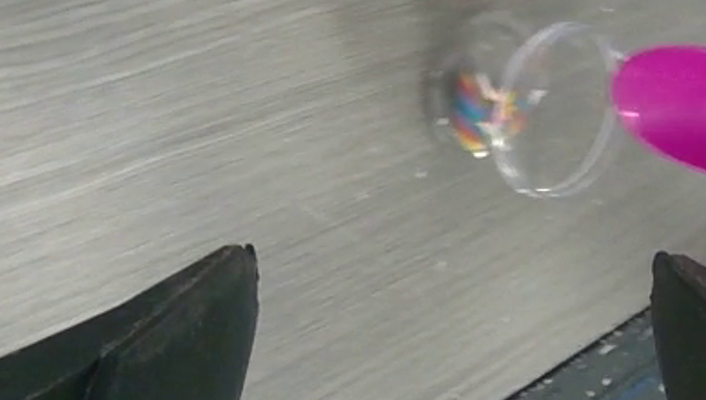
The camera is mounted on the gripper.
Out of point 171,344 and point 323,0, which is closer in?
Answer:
point 171,344
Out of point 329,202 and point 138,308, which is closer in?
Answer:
point 138,308
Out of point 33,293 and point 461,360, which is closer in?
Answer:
point 33,293
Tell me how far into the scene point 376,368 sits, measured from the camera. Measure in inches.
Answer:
16.6 inches
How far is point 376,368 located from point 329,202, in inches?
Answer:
4.1 inches
